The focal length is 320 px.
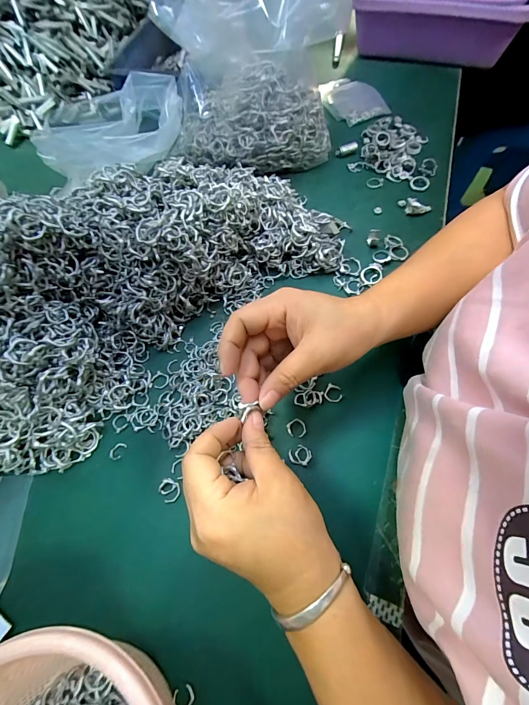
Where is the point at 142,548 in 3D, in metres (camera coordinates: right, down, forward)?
(-0.099, 0.160, 0.262)

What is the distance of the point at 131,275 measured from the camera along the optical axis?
0.32 m

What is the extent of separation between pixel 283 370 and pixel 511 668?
0.547 feet

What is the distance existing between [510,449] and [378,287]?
153 mm

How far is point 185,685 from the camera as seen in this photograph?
22.2 cm

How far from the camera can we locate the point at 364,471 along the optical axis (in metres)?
0.28

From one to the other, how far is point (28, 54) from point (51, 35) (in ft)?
0.18

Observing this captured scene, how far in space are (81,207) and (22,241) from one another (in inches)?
2.47

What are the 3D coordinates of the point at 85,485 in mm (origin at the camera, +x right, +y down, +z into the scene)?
(-159, 118, 285)

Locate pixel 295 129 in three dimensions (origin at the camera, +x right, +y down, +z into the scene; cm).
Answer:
(4.0, -28.8, 41.5)

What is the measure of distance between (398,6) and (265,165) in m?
0.35

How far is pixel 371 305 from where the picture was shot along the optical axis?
0.24 m

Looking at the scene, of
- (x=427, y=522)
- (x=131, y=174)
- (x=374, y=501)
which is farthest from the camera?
(x=131, y=174)

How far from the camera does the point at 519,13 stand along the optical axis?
477 mm

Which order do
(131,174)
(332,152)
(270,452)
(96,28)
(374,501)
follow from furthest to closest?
1. (96,28)
2. (332,152)
3. (131,174)
4. (374,501)
5. (270,452)

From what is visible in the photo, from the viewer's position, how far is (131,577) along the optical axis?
0.827 ft

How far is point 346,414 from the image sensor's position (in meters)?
0.31

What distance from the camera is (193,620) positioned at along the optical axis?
0.24 meters

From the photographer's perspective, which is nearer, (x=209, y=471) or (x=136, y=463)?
(x=209, y=471)

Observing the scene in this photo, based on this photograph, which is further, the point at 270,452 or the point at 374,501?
the point at 374,501

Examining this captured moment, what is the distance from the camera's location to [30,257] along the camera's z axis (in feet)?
0.94

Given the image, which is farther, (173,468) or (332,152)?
(332,152)

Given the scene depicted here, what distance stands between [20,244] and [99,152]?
0.16 meters
